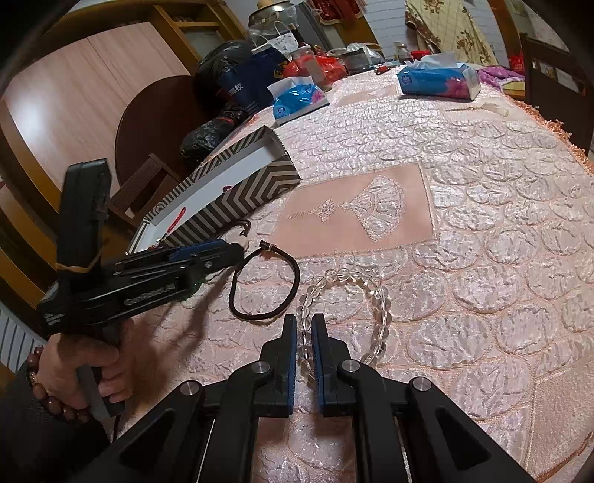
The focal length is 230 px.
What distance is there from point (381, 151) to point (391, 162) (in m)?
0.032

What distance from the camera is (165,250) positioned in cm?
18.8

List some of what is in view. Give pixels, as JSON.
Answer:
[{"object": "clear bead bracelet", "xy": [374, 297]}]

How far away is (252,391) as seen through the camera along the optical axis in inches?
2.49

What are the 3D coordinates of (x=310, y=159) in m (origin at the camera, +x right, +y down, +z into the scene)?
(0.014, -0.132, 0.270)

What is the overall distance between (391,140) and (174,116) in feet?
4.557

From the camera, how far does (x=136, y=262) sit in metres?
0.165

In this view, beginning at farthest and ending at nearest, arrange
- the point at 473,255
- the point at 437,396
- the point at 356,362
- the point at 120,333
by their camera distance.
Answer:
the point at 120,333 → the point at 473,255 → the point at 356,362 → the point at 437,396

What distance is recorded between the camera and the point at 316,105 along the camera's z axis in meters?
0.429

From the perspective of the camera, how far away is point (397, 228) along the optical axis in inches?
5.60

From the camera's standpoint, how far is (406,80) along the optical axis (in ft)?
0.873

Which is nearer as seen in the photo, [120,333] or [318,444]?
[318,444]

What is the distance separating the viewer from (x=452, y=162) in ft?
0.502

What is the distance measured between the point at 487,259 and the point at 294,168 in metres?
0.198

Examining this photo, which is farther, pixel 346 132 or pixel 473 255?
pixel 346 132

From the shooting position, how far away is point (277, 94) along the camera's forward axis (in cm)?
44.8

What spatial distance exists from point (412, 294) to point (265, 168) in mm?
182

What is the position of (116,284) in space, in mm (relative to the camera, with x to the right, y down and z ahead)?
(-107, 12, 103)
